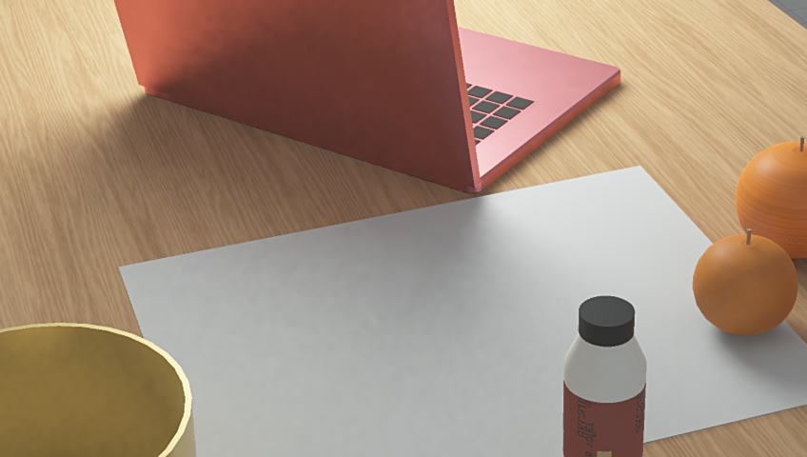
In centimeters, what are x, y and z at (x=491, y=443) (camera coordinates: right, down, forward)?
(5.1, 12.4, 102.4)

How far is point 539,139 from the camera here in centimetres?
132.6

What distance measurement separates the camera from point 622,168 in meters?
1.301

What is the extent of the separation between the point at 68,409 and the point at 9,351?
0.051 meters

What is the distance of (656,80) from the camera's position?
1.423m

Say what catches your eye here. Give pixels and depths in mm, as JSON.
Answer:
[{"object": "bottle", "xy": [604, 383], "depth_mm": 940}]

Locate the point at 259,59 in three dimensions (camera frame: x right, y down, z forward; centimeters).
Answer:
(-10.8, -12.6, 131.6)

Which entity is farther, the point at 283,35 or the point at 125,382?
the point at 283,35

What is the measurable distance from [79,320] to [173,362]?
229 millimetres

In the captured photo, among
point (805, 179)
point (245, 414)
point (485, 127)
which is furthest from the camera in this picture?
point (485, 127)

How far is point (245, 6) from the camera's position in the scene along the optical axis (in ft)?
4.223

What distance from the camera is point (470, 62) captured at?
143.4 centimetres

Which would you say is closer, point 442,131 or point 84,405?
point 84,405

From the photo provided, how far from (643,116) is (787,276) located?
0.316m

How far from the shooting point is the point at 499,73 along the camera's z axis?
1.414m

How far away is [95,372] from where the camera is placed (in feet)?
3.237

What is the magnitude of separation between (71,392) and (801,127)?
62.6 centimetres

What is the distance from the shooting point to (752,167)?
1.168 m
